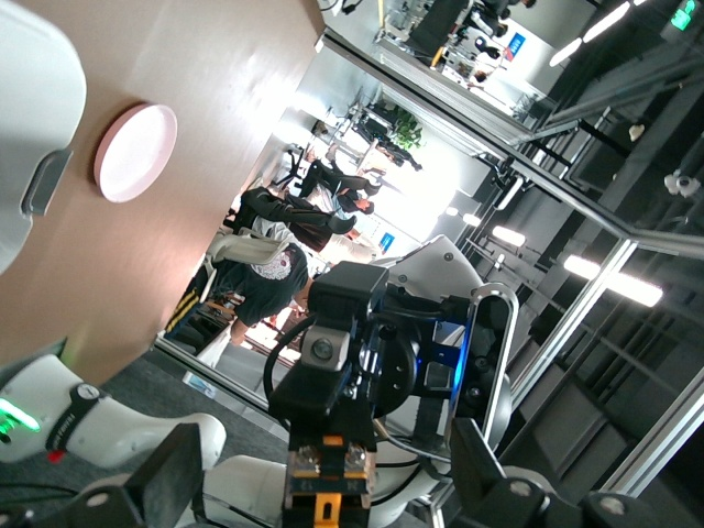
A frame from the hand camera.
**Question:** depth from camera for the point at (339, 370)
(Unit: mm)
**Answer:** 262 millimetres.

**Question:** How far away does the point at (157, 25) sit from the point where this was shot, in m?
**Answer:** 0.620 metres.

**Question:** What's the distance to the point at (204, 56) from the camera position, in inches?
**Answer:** 30.6 inches.

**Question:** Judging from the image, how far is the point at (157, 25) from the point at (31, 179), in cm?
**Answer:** 39.3 centimetres.

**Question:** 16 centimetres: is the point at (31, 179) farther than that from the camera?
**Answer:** Yes.

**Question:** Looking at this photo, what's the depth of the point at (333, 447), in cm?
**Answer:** 23.8 centimetres.

